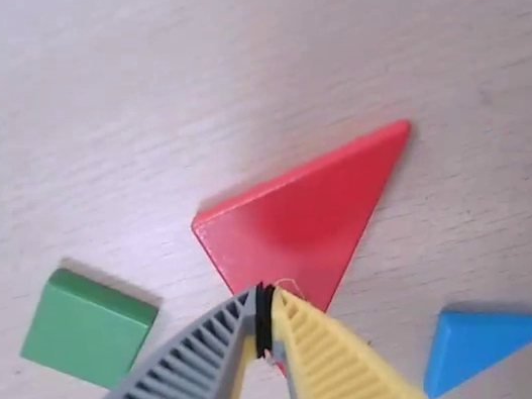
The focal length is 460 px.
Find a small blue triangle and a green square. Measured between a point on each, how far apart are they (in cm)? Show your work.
Small blue triangle: at (475, 337), depth ≈ 15.2 cm
Green square: at (86, 323), depth ≈ 15.0 cm
Offset across the image ≈ 12.8 cm
Depth offset = 15.2 − 15.0 = 0.2 cm
Total distance = √(offset across the image² + depth offset²) = √(12.8² + 0.2²) = 12.8 cm
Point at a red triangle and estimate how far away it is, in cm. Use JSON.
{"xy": [300, 213], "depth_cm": 13.4}
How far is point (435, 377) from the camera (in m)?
0.161
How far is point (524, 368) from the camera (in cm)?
16.9
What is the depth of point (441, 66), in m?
0.120
